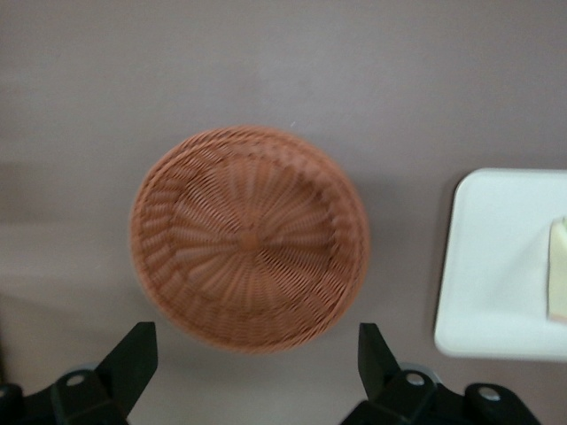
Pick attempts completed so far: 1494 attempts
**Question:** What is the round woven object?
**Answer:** A wicker basket

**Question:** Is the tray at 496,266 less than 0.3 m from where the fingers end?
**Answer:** No

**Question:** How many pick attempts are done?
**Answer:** 1494 attempts

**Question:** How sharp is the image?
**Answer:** The image looks soft and slightly blurry.

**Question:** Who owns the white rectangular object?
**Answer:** Can't tell from the photo

